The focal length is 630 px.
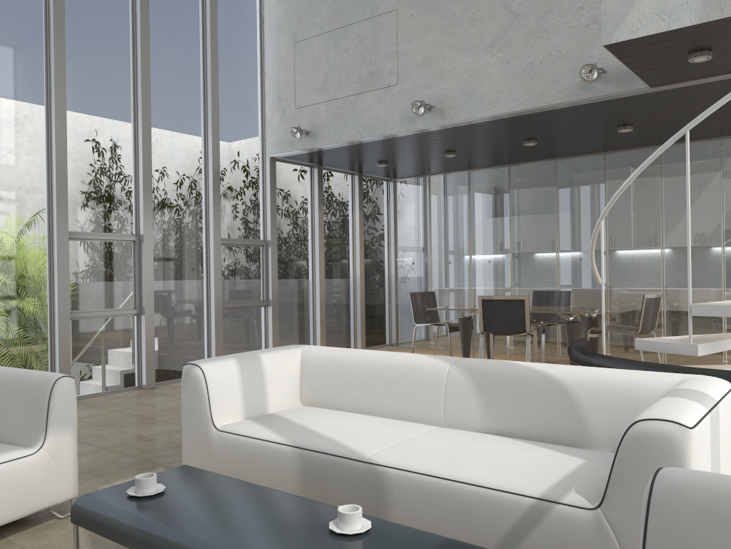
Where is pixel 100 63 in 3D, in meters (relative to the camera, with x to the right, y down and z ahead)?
(-2.68, -2.12, 6.39)

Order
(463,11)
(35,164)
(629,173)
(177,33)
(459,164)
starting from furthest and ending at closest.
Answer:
(459,164) > (629,173) > (177,33) > (463,11) > (35,164)

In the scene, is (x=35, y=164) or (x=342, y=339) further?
(x=342, y=339)

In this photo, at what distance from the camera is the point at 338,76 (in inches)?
290

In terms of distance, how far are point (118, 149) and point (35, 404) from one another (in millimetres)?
4090

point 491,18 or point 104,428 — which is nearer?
point 104,428

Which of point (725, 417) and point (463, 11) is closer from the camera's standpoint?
point (725, 417)

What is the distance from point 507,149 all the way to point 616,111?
74.2 inches

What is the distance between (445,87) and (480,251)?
337cm

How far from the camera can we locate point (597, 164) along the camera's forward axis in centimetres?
825

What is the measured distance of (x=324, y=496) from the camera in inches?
113

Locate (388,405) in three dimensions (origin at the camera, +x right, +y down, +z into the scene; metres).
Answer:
(0.13, 0.72, 3.50)

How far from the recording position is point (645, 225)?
7.93 meters

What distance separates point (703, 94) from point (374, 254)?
5428 millimetres

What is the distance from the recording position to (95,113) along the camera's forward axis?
634 cm

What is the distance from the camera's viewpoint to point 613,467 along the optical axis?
211 cm

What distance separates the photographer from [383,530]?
194cm

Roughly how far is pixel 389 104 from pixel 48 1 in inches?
136

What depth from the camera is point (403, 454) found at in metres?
2.77

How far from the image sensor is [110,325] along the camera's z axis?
6.44 metres

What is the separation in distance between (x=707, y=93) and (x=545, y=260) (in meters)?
3.54

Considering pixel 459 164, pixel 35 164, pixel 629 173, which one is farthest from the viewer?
pixel 459 164

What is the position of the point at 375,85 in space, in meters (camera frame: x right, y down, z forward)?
(0.11, -2.10, 7.04)
